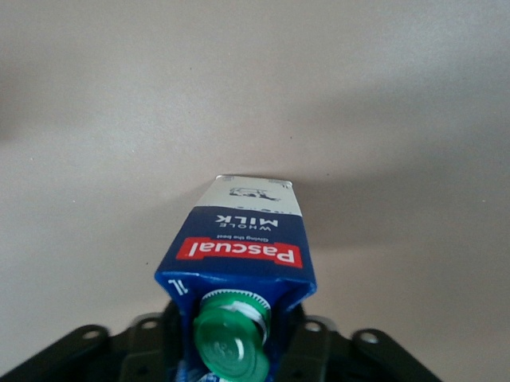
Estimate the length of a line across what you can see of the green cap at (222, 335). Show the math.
Real span ~ 2.8 cm
Edges: (194, 335), (266, 335)
Span in pixels = 266 - 194 = 72 px
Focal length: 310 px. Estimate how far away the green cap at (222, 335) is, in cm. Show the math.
Depth = focal length * real span / span in pixels = 310 * 2.8 / 72 = 12.1 cm
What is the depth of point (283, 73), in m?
0.28
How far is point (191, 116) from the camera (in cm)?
29.5
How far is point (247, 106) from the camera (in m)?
0.29
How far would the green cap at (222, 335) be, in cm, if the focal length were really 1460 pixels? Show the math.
Depth = focal length * real span / span in pixels = 1460 * 2.8 / 72 = 56.8 cm
